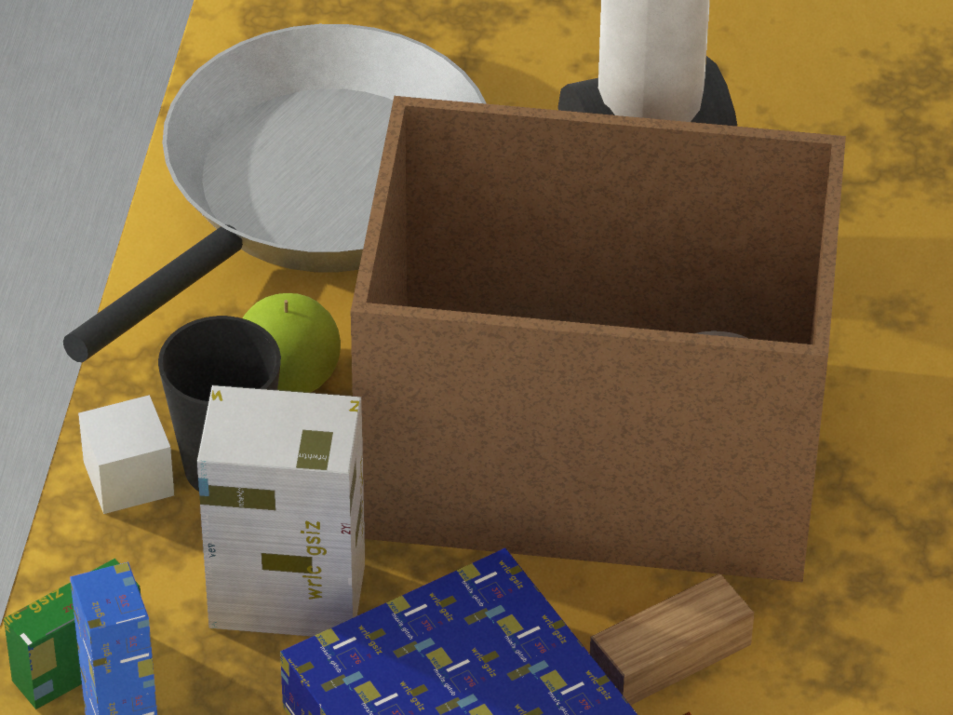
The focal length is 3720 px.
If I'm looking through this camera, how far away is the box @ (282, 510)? approx. 2.35 metres
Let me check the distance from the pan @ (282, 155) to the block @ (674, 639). approx. 0.55 metres
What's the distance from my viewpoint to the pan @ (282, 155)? approx. 2.74 metres
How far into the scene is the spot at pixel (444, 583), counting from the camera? approx. 2.40 metres
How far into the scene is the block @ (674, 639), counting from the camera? approx. 2.40 metres
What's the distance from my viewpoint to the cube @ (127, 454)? approx. 2.48 metres
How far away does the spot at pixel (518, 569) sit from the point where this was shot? approx. 2.40 metres
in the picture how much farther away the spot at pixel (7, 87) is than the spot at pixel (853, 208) approx. 1.29 metres
